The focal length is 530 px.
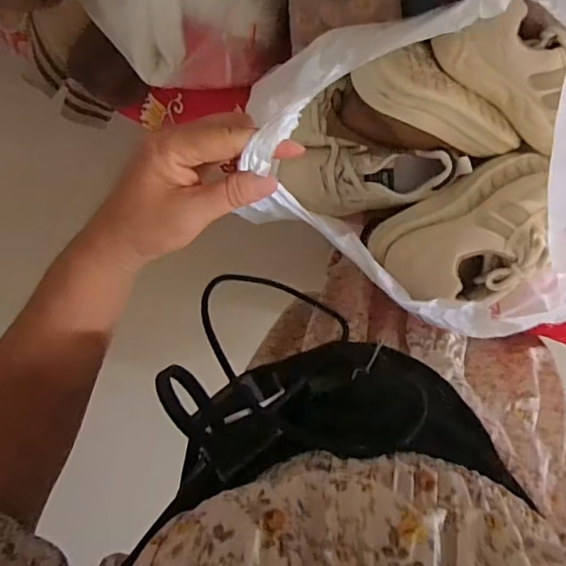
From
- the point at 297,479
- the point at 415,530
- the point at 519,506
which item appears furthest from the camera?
the point at 519,506

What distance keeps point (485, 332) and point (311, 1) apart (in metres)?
0.401

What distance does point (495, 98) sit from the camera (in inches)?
22.09

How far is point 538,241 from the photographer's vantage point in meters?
0.523

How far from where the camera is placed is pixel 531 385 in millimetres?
593

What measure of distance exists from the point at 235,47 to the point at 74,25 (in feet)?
0.804

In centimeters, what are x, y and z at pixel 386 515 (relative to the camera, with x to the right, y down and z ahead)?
(4.3, 9.1, 23.0)

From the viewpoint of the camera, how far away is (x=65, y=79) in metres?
0.767

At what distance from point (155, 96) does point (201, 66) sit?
13.0 centimetres

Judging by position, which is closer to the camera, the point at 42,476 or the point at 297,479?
the point at 297,479

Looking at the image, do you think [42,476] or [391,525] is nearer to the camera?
[391,525]

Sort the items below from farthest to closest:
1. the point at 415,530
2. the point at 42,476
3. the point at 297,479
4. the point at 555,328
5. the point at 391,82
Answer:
the point at 555,328 > the point at 391,82 > the point at 42,476 > the point at 297,479 > the point at 415,530

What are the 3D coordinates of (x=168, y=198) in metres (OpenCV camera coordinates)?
(-0.064, -0.050, 0.298)

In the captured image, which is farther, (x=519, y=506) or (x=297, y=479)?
(x=519, y=506)

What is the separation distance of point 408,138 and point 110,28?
0.380 m

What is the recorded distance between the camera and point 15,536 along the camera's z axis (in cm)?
33.8

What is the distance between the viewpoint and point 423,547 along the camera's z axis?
0.710ft

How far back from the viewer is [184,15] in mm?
597

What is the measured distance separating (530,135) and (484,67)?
0.112 m

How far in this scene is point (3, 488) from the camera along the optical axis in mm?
361

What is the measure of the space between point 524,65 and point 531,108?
61 mm

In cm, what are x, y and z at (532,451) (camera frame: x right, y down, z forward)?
(20.2, 13.1, 44.3)

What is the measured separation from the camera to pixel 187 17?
598mm
